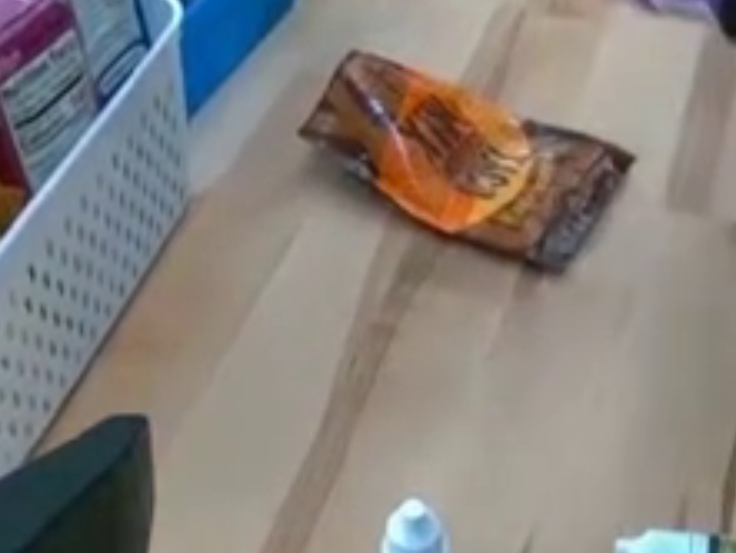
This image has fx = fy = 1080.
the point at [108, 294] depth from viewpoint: 0.377 m
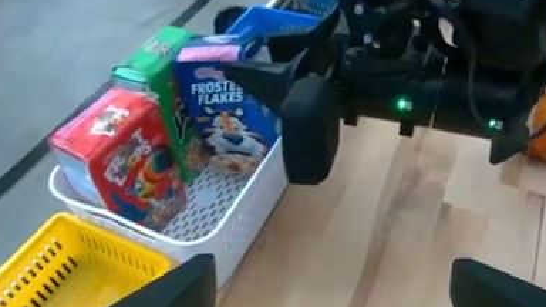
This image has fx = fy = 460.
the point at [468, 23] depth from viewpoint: 0.258 m
